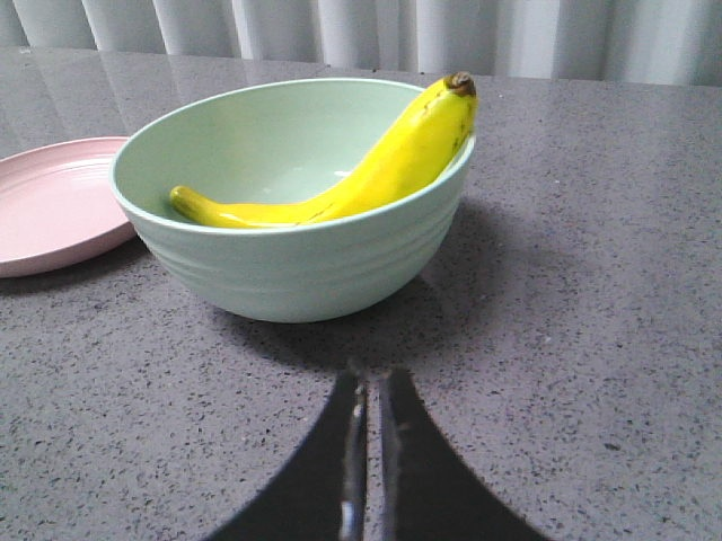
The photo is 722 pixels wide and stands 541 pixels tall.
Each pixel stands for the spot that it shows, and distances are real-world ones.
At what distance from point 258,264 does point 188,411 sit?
0.09m

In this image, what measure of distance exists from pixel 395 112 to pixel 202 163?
132mm

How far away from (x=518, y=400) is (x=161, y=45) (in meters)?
0.80

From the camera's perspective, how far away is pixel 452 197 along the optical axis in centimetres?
26.5

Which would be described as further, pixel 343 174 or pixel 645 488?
pixel 343 174

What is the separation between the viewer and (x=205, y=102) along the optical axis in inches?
14.39

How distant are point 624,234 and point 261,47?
0.59m

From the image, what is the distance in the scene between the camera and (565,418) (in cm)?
25.2

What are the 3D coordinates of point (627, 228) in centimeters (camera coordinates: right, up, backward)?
(17.7, 2.1, -37.5)

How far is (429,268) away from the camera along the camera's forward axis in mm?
353

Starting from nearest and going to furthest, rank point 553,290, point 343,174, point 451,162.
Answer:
1. point 451,162
2. point 553,290
3. point 343,174

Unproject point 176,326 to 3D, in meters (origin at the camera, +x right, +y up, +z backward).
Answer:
(-0.110, -0.039, -0.323)

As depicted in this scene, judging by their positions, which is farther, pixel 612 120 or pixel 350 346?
pixel 612 120

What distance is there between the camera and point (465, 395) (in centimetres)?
26.8

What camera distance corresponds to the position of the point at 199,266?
24.7 centimetres

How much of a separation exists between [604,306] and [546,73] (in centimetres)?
40.7

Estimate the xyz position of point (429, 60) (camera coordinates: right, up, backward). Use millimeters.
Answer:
(79, 246, -687)

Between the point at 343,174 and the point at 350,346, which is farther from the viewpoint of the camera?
the point at 343,174

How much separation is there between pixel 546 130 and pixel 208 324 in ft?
1.18

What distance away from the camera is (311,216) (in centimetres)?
32.2

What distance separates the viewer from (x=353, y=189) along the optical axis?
0.31m

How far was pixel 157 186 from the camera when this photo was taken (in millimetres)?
328

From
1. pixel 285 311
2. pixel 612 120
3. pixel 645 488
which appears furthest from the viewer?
pixel 612 120
